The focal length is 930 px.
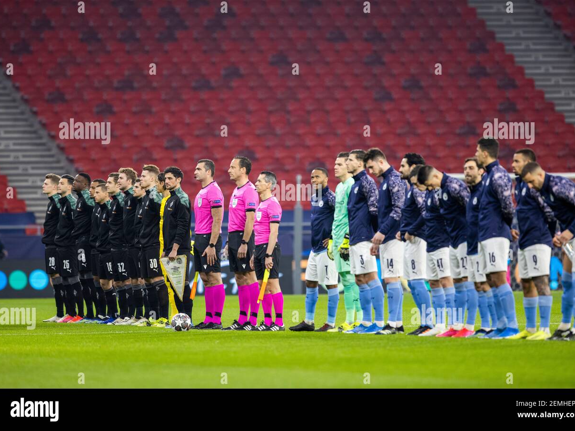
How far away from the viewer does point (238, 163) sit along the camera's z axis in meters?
12.4

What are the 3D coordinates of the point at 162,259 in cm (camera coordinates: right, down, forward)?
(-172, 60, 1282)

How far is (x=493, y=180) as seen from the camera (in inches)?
412

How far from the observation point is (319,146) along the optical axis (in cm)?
2707

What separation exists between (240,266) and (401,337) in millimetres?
2614

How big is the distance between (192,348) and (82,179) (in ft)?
20.8

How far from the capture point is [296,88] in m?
28.8

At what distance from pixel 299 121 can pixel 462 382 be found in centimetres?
2110

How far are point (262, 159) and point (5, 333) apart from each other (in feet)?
47.8

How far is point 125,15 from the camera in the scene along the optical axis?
98.9 ft

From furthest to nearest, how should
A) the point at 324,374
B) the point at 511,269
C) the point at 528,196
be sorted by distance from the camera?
1. the point at 511,269
2. the point at 528,196
3. the point at 324,374

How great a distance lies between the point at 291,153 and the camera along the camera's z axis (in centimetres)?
2689

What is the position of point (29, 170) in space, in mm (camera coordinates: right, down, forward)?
(-7281, -1284, 26381)

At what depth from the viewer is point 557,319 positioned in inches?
544

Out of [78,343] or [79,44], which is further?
[79,44]

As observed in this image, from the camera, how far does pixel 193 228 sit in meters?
21.8

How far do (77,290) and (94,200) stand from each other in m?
1.52

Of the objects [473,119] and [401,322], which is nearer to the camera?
[401,322]

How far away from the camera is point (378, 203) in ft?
38.3

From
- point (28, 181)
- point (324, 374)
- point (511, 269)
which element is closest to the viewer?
point (324, 374)

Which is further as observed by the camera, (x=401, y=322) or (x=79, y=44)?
(x=79, y=44)

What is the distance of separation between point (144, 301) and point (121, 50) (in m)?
16.8
